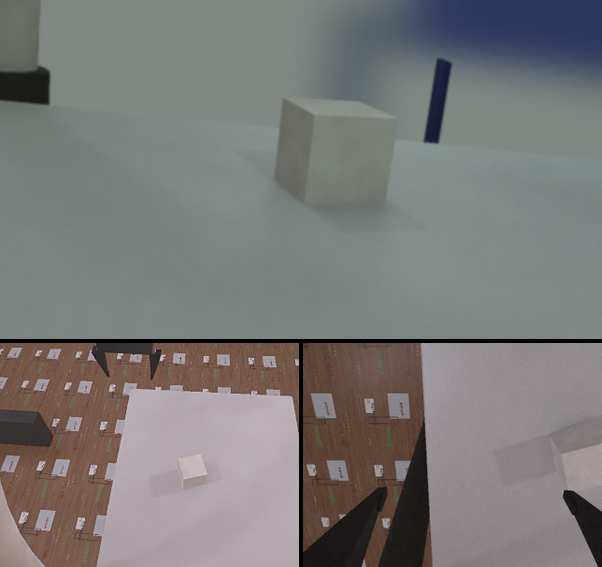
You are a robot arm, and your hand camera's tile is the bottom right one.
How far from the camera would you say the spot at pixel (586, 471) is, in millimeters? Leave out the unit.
363
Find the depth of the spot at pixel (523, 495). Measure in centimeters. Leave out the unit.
45.5
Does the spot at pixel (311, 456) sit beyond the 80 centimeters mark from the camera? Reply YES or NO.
YES
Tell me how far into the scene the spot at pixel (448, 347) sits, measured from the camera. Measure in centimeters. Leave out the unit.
35.6
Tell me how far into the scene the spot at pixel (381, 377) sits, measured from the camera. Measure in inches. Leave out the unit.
50.2
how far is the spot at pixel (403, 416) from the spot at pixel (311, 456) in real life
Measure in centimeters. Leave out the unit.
52.1
